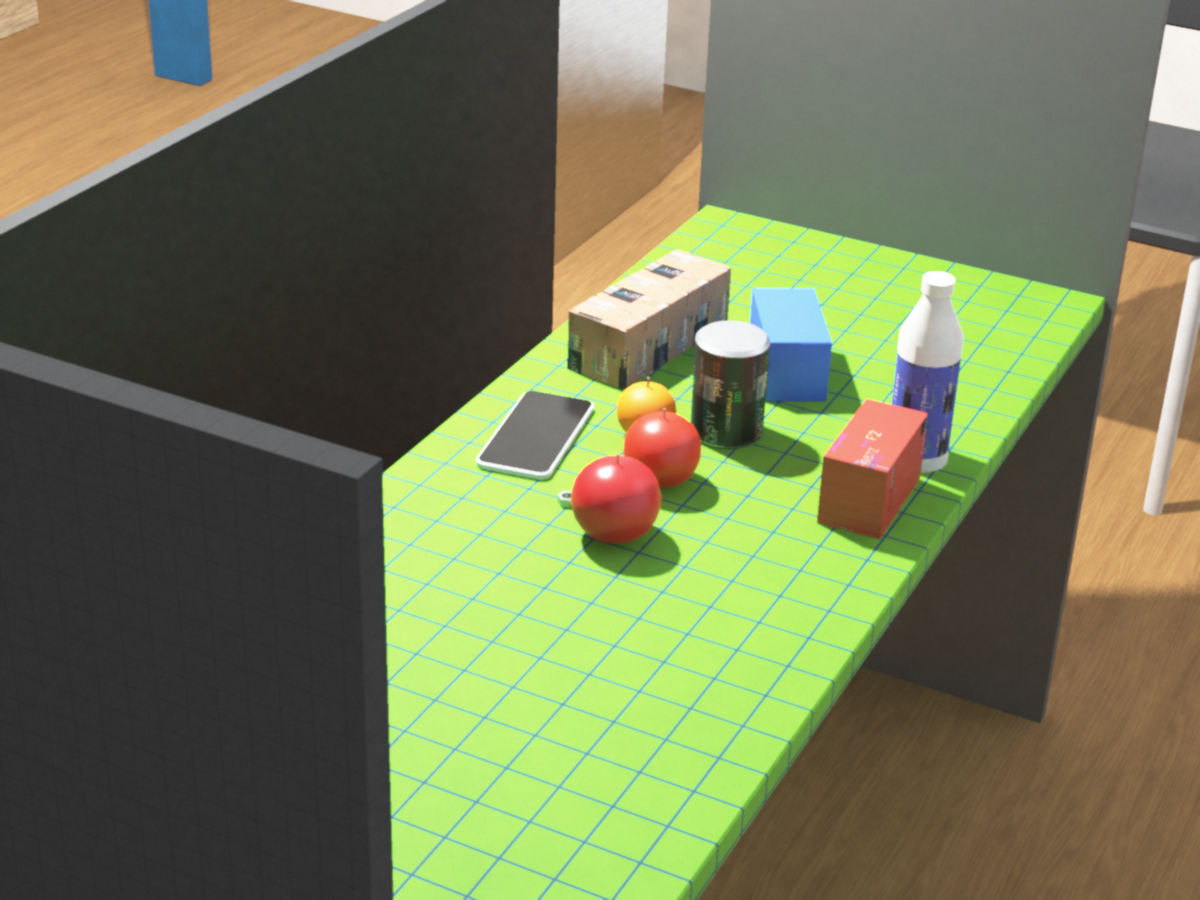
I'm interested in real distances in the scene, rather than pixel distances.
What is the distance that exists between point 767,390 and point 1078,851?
75.5 centimetres

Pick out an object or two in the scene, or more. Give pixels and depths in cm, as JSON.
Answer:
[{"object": "bottle", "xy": [931, 365], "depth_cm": 198.4}, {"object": "can", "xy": [730, 384], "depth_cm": 203.0}]

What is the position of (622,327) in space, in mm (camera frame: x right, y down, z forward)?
(23, -126, 2140)

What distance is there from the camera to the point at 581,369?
2.193 meters

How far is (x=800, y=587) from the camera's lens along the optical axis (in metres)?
1.864

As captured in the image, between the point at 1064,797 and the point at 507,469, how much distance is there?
0.965 m

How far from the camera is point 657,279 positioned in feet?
7.350

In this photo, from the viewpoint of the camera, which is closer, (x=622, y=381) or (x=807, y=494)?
(x=807, y=494)

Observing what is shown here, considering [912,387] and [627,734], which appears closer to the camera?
[627,734]

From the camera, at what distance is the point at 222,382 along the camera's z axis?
2.120 metres

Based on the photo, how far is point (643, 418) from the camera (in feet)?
6.522

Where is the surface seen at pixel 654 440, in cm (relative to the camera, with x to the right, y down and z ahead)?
(5.2, -0.9, 196.3)

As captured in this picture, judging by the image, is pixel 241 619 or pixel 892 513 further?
pixel 892 513

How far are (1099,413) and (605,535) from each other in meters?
1.752

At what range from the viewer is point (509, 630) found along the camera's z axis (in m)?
1.793

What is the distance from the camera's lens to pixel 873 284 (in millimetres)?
2408

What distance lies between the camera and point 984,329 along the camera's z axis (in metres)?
2.318

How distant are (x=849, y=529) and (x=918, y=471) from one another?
0.118m
